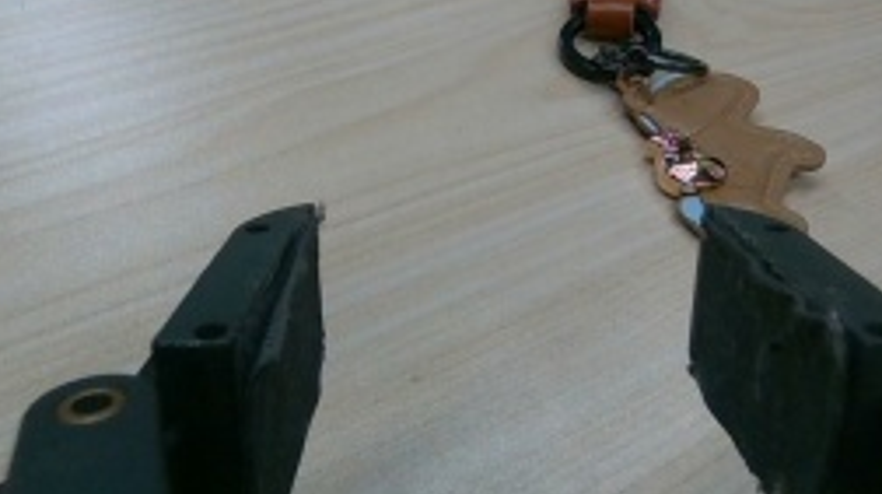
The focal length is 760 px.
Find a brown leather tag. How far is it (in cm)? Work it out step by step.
Position in the image: (750, 159)
Edge pixels: (631, 116), (820, 166)
Size in the image = √((820 - 631)² + (166 - 116)²) = 196 px
Physical size ≈ 4.4 cm
Distance from the camera = focal length · physical size / size in the image = 760 · 4.4 / 196 = 17.1 cm
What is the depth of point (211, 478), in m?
0.070
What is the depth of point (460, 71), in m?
0.199
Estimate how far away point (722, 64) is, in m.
0.208
